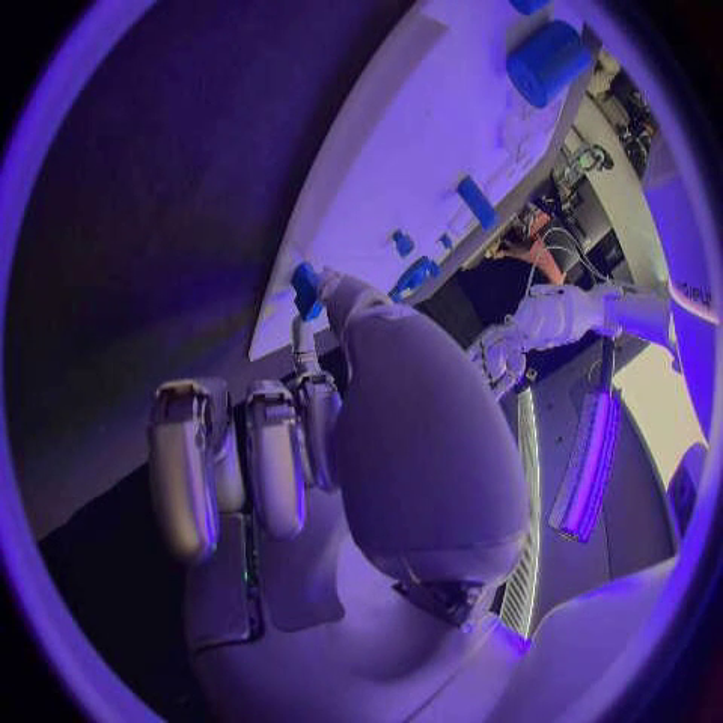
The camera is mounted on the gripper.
Q: Between the spot at <181, 295> and the spot at <460, 220>, how much farther out is the latter?
(1) 44.1 cm
(2) 14.5 cm
(3) 25.3 cm
(4) 8.3 cm
A: 2
Q: Estimate the distance from the camera to the spot at <271, 229>.
(1) 14.7 cm
(2) 3.2 cm
(3) 8.8 cm
(4) 5.3 cm
A: 3
Q: Distance of the spot at <329, 192> relative to the spot at <309, 167>?
(1) 2.4 cm
(2) 1.4 cm
A: 2
Q: Estimate depth: the spot at <351, 148>.
(1) 4.0 cm
(2) 6.3 cm
A: 2
Q: Can you tell me which is farther away, the spot at <288, 255> or the spot at <329, 192>?
(1) the spot at <288, 255>
(2) the spot at <329, 192>
A: 1
